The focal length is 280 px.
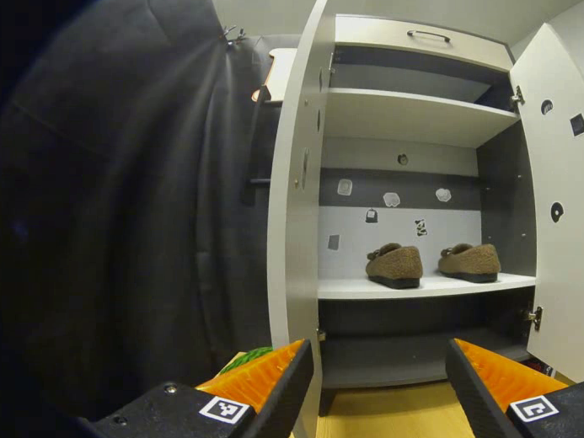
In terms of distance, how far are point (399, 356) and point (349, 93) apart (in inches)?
25.38

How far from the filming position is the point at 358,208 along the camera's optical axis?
71.0cm

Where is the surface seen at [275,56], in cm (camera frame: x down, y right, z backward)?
(-68.8, -11.9, -85.2)

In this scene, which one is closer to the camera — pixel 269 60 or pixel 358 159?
pixel 358 159

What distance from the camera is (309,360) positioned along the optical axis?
0.14m

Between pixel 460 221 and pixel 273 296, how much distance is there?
667 mm

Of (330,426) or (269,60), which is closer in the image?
(330,426)

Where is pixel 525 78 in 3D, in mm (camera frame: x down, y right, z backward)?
(-388, 485, -357)

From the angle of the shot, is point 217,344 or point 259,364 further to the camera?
point 217,344

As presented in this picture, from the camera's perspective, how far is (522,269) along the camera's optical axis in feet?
1.39

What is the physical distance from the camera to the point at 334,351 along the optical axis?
54.1cm

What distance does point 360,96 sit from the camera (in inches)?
19.76

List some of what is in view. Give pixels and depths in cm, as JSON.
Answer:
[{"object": "shoe cabinet", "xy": [422, 45], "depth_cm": 47.1}]

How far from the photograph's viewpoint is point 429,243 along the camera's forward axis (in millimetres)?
668

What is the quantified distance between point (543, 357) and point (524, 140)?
555 mm

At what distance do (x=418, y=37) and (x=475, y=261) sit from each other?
63.3 centimetres

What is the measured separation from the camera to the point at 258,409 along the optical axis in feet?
0.26

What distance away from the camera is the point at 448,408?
0.36 meters
